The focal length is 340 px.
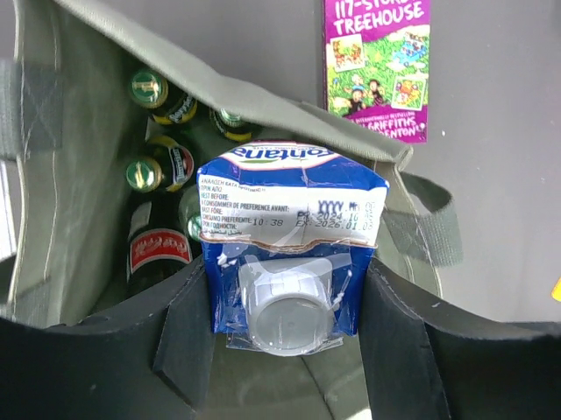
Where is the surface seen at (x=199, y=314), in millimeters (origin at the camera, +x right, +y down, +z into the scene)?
(-26, 32, 104)

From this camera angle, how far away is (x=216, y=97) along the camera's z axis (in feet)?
0.574

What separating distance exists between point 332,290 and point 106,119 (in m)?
0.215

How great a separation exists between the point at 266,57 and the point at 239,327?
39.4 centimetres

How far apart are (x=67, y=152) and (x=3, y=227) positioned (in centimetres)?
37.1

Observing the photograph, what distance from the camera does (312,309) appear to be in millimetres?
110

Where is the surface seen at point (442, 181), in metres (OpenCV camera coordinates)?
(0.230, -0.043, 0.499)

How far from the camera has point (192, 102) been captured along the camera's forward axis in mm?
335

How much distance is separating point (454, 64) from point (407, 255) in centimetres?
35.8

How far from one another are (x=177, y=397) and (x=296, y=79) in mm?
424

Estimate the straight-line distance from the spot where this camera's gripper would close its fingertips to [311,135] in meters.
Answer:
0.077

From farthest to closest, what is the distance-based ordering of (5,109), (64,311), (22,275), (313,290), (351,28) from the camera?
1. (351,28)
2. (64,311)
3. (22,275)
4. (5,109)
5. (313,290)

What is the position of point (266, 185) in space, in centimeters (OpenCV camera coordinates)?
(-0.6, -0.8, 10.8)

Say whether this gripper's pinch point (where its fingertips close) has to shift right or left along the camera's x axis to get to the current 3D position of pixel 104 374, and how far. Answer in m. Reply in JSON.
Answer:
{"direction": "left", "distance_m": 0.030}

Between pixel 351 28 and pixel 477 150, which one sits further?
pixel 477 150

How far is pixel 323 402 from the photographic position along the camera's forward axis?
24.5cm

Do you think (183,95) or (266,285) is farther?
(183,95)

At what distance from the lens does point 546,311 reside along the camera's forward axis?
0.572 meters

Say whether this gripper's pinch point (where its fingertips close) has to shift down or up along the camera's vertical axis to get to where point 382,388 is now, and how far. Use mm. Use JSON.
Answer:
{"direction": "down", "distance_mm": 31}

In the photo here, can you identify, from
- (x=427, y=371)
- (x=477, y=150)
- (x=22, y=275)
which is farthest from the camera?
(x=477, y=150)

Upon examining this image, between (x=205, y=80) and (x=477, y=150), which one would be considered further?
(x=477, y=150)

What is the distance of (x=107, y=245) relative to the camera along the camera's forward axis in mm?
316

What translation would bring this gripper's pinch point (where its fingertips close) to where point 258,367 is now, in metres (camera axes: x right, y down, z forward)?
(-0.022, 0.105, 0.120)

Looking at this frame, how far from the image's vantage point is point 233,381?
0.861ft

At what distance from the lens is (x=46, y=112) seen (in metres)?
0.165

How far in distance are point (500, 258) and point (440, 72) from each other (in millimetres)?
306

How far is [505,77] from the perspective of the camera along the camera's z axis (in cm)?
47.4
